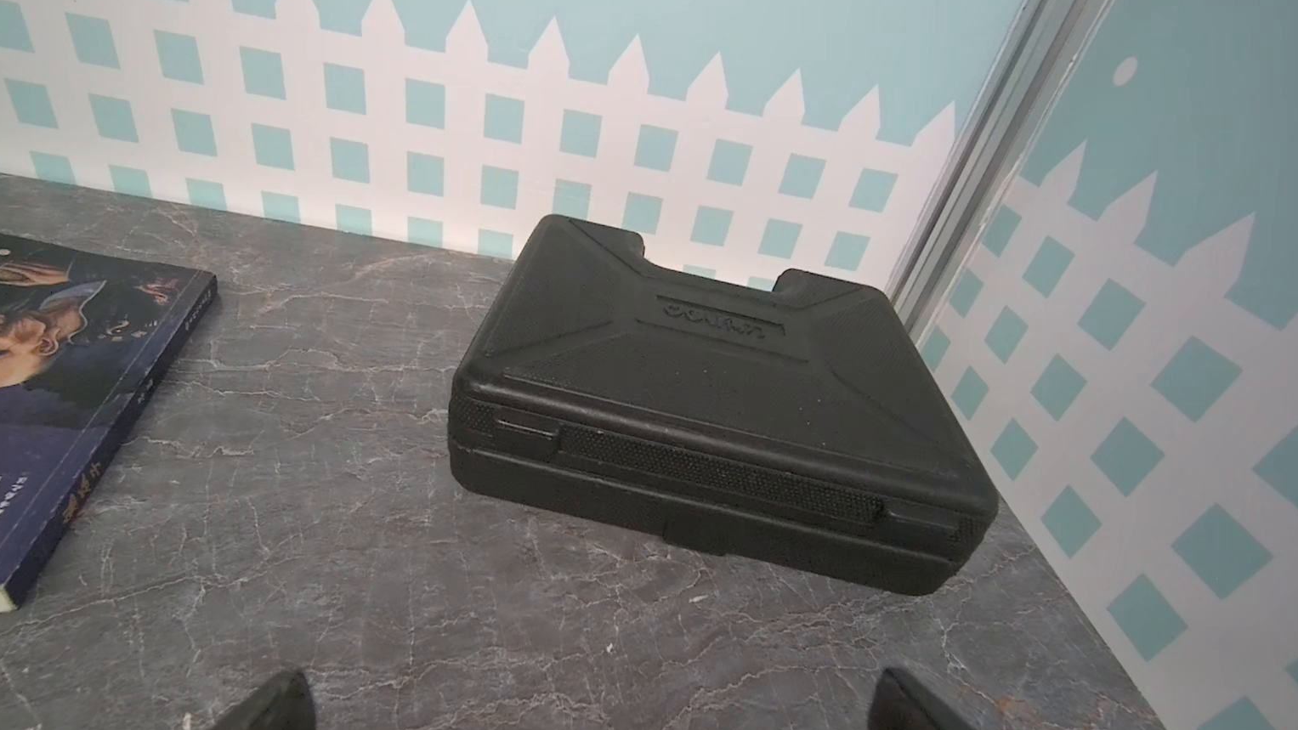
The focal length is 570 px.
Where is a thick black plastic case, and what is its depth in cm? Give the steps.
Pixel: (719, 417)
Edges: (468, 346), (981, 463)
Size in the image = √((981 − 468)² + (463 − 346)²) = 526 px
Physical size ≈ 22.5 cm
Depth = focal length × physical size / size in the image = 570 × 22.5 / 526 = 24.4 cm
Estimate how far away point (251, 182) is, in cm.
47.4
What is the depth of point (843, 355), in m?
0.30
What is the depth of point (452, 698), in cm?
19.7
